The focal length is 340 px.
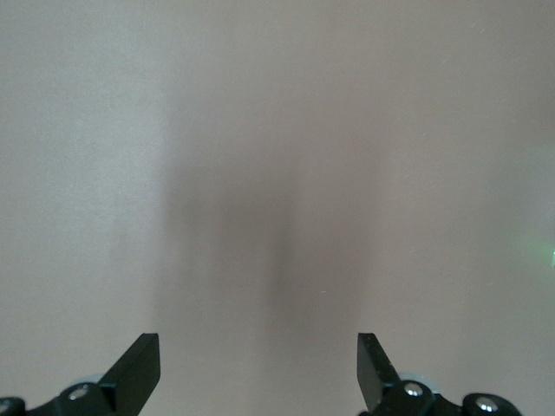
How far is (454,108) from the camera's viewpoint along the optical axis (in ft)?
1.359

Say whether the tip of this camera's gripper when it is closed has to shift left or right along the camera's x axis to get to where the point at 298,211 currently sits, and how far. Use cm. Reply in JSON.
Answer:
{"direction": "right", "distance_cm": 3.1}

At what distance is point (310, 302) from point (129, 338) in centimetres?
19.3

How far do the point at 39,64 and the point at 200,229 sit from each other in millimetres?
197

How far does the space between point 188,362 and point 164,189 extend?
0.183 meters

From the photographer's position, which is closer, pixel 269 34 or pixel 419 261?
pixel 269 34

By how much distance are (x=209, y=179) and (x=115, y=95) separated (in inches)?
4.43

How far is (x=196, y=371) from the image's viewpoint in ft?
1.161

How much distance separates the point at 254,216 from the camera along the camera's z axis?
354 mm

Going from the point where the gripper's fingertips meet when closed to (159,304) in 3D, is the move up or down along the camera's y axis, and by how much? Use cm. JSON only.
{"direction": "down", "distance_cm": 3.1}

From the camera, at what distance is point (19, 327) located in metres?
0.301

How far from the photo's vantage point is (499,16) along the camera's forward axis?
41.9 centimetres

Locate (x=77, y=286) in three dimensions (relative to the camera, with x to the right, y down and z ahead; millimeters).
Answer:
(-189, 70, 311)

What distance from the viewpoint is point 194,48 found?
318 millimetres

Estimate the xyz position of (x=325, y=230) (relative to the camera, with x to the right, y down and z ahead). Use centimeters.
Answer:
(5.1, 2.2, 38.0)

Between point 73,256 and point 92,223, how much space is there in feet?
0.116

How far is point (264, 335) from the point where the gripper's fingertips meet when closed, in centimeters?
22.2

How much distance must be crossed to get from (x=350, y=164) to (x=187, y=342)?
0.856 feet

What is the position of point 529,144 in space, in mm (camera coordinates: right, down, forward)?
(342, -93, 457)

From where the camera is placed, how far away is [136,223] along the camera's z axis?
0.320 meters

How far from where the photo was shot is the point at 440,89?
0.405m

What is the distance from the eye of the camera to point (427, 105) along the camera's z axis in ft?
1.318

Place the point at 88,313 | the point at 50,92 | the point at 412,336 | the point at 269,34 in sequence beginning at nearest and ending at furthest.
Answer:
1. the point at 50,92
2. the point at 88,313
3. the point at 269,34
4. the point at 412,336

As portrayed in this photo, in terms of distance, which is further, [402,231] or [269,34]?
[402,231]

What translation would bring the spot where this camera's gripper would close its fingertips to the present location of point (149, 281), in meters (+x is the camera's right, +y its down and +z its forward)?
(-0.118, 0.006, 0.165)

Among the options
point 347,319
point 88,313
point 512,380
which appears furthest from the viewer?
point 512,380

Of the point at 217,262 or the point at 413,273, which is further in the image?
the point at 413,273
